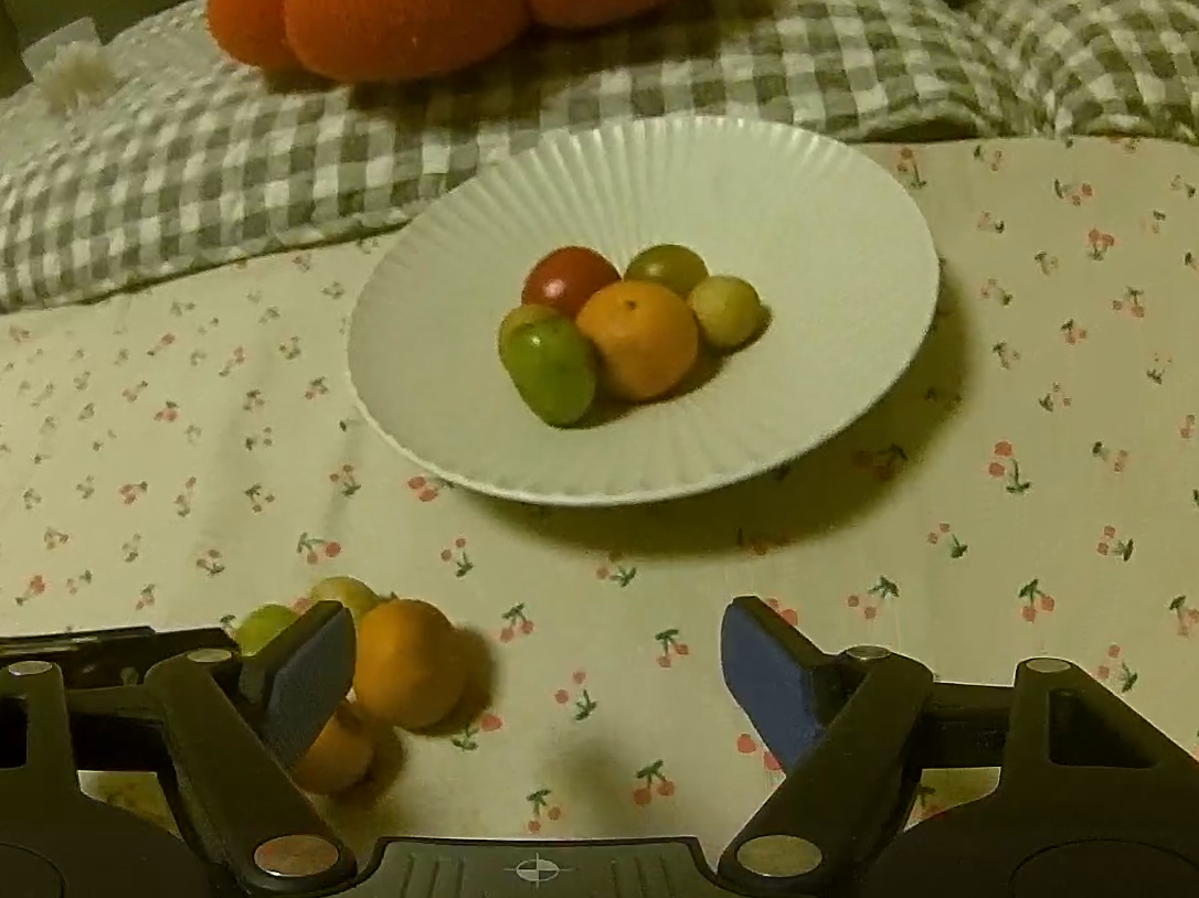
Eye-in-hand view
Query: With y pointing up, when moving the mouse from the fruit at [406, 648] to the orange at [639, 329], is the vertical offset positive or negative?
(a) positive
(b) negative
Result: a
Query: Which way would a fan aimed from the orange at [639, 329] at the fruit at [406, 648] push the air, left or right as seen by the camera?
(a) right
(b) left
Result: b
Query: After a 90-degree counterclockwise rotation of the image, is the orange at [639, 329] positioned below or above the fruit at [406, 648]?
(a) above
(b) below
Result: a
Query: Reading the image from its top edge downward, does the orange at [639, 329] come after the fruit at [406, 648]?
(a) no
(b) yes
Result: a
